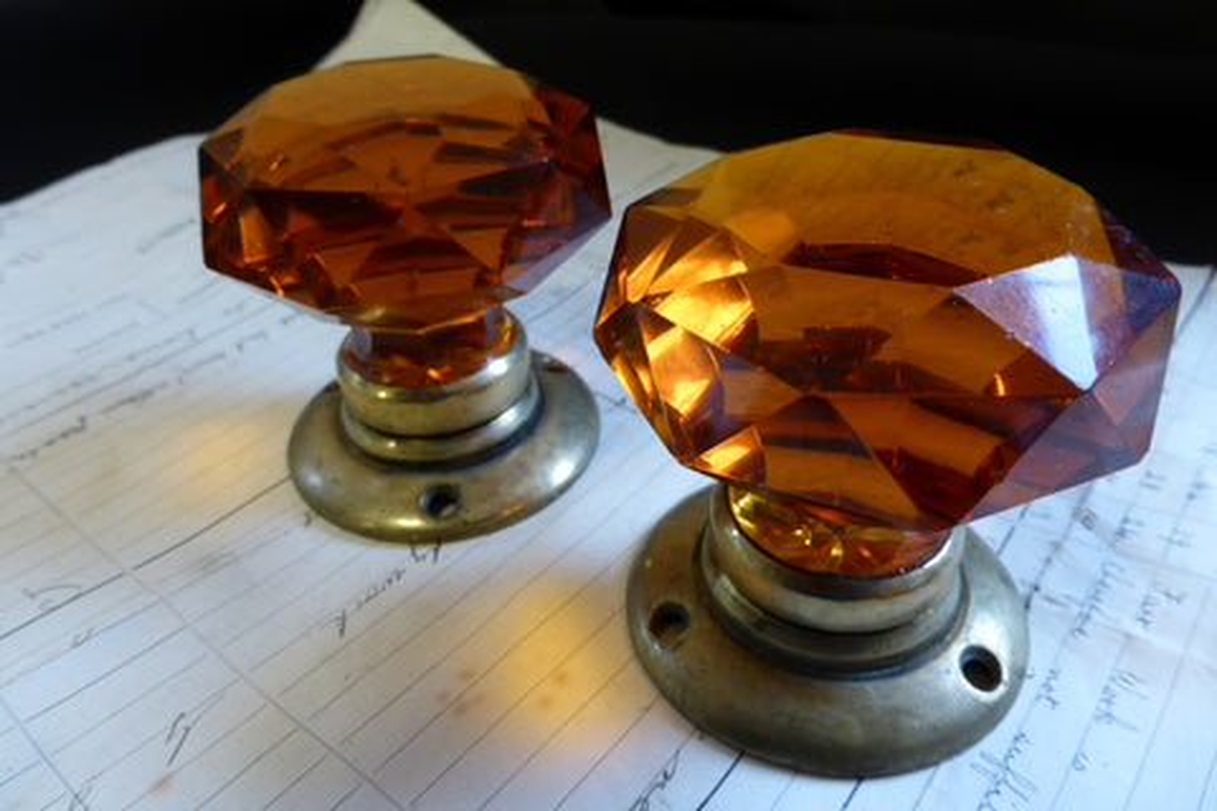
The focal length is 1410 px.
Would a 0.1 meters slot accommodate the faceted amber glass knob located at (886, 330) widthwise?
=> Yes.
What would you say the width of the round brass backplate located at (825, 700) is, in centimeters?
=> Approx. 5.0 centimeters.
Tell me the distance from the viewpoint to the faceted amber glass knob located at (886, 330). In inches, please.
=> Approx. 5.6 inches.
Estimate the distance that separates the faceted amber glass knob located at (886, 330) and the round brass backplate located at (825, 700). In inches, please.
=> Approx. 2.3 inches.
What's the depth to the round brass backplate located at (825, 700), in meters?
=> Approx. 0.178 meters.
